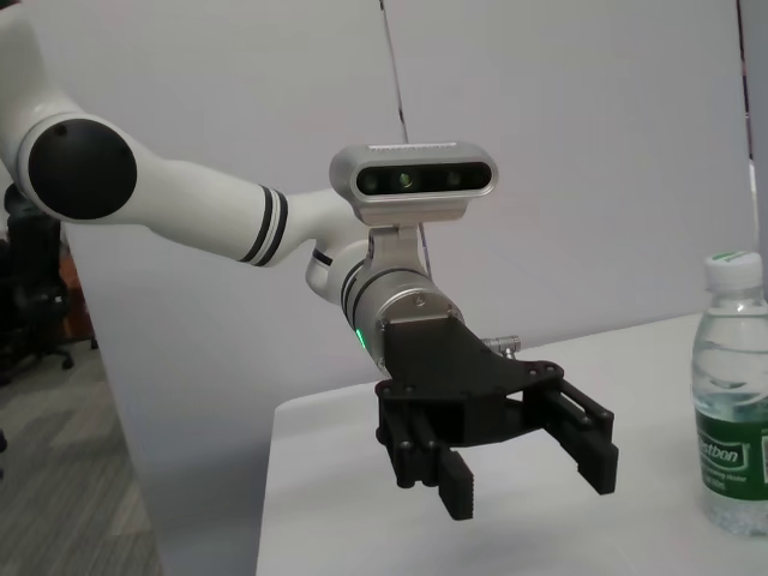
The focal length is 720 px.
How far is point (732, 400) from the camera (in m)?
0.450
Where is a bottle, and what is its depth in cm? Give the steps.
Position in the image: (732, 409)
Endpoints: (729, 253), (729, 532)
Span in the image = 532 - 253 = 279 px
True span ≈ 18.4 cm
Depth = focal length × true span / span in the image = 720 × 18.4 / 279 = 47.5 cm
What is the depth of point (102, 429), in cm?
292.7
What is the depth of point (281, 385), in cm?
88.1
